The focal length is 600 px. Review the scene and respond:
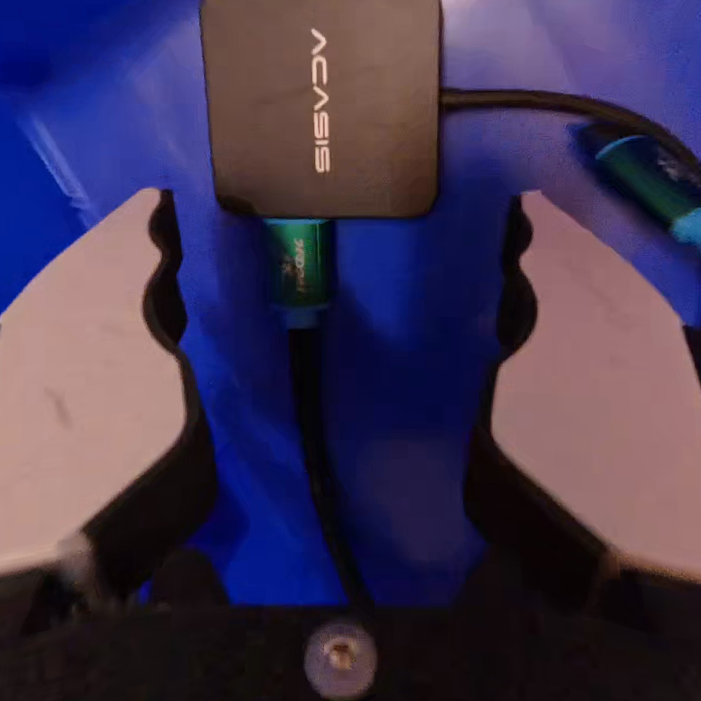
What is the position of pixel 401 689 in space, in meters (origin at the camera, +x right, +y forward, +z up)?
(0.004, 0.053, -0.025)

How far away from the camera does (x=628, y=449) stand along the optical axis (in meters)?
0.07

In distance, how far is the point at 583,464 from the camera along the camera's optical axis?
0.07 metres

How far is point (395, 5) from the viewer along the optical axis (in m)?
0.13

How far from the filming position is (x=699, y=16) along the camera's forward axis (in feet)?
0.45

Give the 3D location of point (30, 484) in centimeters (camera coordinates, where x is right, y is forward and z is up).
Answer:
(-3.5, 7.0, -1.3)

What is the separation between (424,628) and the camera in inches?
2.21

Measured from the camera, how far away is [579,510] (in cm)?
6.8

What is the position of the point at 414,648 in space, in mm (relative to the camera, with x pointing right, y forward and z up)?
(5, 55, -23)

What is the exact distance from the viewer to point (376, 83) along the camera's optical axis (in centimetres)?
14.1

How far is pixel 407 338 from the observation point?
7.26 inches

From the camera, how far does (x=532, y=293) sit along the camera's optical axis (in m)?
0.09
